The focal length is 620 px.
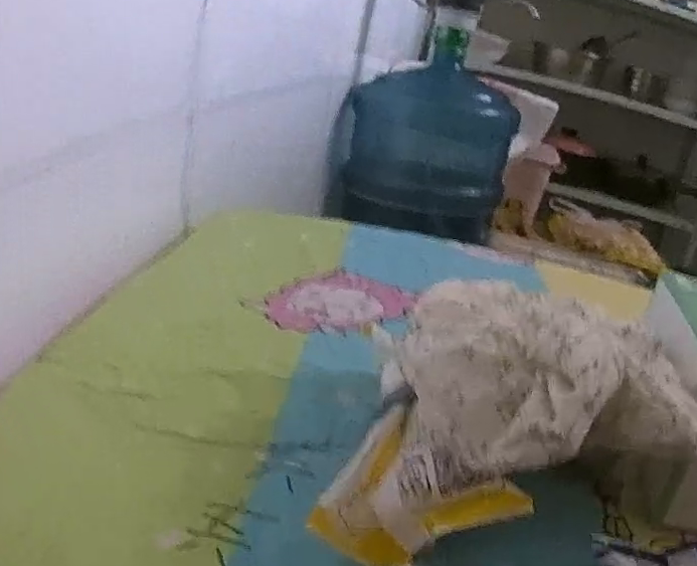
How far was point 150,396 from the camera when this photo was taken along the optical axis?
23.1cm

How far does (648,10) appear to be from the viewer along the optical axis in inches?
70.01

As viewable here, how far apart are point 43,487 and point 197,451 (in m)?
0.06

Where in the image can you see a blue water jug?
(430, 149)

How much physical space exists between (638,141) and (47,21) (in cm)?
223.0

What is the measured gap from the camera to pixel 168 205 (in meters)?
0.42

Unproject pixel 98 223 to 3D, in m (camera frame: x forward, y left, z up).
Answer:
(0.331, 0.140, 0.040)

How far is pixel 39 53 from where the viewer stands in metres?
0.24

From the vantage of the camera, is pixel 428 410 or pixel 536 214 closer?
pixel 428 410

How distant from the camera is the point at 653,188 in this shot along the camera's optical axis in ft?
6.28

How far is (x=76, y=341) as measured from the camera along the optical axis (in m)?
0.27

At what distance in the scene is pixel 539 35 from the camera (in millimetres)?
2057

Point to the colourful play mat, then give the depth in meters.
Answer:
[83,481], 0.184 meters

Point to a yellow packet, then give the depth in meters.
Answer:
[405,511], 0.152 meters

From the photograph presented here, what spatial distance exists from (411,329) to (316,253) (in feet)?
0.65

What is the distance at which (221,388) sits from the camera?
24.0 centimetres

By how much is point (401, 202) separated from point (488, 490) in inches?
33.66

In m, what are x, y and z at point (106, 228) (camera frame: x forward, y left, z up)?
(0.342, 0.140, 0.038)

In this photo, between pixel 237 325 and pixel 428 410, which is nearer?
pixel 428 410

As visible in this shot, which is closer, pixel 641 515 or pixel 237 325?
pixel 641 515
